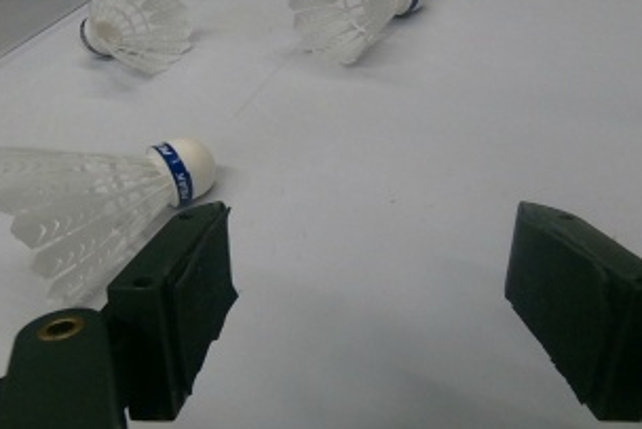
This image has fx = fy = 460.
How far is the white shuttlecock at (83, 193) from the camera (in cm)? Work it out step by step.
True size: about 7.0 cm
Edge pixels: (11, 232), (185, 139)
Apparent size = sqrt((185 - 11)^2 + (232 - 139)^2) = 197 px
Distance = focal length * true size / apparent size = 460 * 7.0 / 197 = 16.3 cm
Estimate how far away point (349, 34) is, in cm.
25.2
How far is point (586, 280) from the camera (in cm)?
7.4
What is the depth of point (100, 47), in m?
0.300
